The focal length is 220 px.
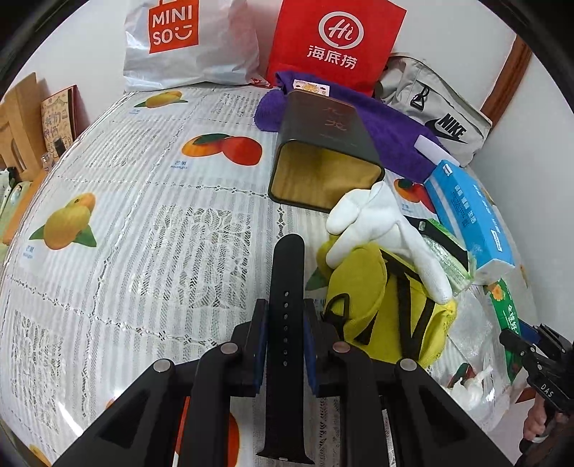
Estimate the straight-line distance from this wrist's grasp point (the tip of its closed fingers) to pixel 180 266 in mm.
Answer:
71

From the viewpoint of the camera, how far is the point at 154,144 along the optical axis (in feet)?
0.618

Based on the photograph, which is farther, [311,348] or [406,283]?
[406,283]

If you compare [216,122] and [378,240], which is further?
[216,122]

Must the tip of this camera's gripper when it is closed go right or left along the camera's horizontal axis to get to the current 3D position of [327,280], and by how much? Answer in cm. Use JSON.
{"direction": "right", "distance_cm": 3.1}

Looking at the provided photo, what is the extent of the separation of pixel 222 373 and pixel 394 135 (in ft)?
1.397

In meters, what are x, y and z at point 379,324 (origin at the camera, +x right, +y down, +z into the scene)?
(0.061, 0.048, 0.126)

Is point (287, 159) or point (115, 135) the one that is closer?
point (287, 159)

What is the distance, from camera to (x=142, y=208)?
0.482 feet

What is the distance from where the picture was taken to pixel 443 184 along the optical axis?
0.223m

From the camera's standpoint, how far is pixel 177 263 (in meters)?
0.133

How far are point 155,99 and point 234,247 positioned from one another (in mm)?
299

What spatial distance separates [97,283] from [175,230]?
0.233 ft

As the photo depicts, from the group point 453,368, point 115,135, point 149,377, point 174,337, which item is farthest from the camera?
point 115,135

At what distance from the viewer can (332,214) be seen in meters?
0.166

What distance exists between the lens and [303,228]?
0.563ft

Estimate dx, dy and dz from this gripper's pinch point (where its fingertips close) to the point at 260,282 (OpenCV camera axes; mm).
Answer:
(-14, -14, 9)

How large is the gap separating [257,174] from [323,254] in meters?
0.095

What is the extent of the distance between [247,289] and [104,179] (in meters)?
0.176

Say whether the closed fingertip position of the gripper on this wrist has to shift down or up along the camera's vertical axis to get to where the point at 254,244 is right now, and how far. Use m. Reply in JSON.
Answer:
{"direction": "up", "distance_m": 0.039}

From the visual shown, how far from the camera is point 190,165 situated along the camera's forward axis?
181 mm

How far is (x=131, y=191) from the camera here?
0.152 metres

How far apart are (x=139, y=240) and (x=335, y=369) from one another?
14.6cm

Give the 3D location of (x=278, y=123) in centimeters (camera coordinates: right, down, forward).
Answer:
(-0.6, -14.8, 22.8)

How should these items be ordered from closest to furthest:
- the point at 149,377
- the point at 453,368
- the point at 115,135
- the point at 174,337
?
1. the point at 149,377
2. the point at 174,337
3. the point at 453,368
4. the point at 115,135

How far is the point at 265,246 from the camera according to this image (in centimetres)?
15.5

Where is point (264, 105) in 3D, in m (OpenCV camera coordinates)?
(-0.022, -0.167, 0.215)
